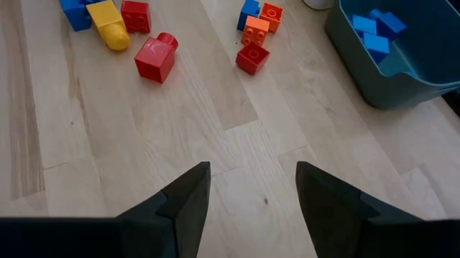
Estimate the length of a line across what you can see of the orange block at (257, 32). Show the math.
Actual size ~ 3.0 cm
Endpoints: (244, 29), (265, 35)
Size in pixels = sqrt((265 - 244)**2 + (35 - 29)**2) = 22 px
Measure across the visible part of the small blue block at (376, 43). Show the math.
Actual size ~ 4.0 cm
Endpoints: (370, 34), (385, 56)
Size in pixels = sqrt((385 - 370)**2 + (56 - 34)**2) = 27 px
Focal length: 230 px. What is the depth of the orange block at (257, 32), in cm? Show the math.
Distance from the camera = focal length * actual size / size in pixels = 230 * 3.0 / 22 = 31.4 cm
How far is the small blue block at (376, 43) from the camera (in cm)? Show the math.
Distance from the camera = focal length * actual size / size in pixels = 230 * 4.0 / 27 = 34.1 cm
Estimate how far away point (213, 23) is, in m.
0.344
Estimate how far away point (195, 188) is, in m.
0.079
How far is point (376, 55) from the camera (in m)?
0.330
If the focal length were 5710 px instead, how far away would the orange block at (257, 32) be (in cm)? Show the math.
Distance from the camera = focal length * actual size / size in pixels = 5710 * 3.0 / 22 = 778.6 cm
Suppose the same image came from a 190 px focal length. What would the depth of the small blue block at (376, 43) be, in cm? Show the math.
Distance from the camera = focal length * actual size / size in pixels = 190 * 4.0 / 27 = 28.1 cm
